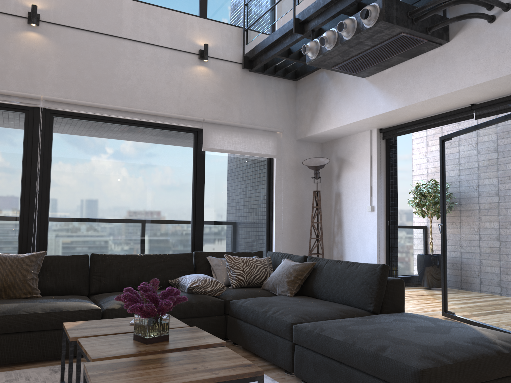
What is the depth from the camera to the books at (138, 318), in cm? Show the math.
Opposite edges: (130, 321), (169, 320)
True span parallel to the image plane ~ 24.2 cm
Apparent span = sqrt((169 - 130)**2 + (321 - 320)**2) = 39 px
Focal length ~ 440 px
Distance = focal length * true span / apparent span = 440 * 24.2 / 39 = 273.0 cm
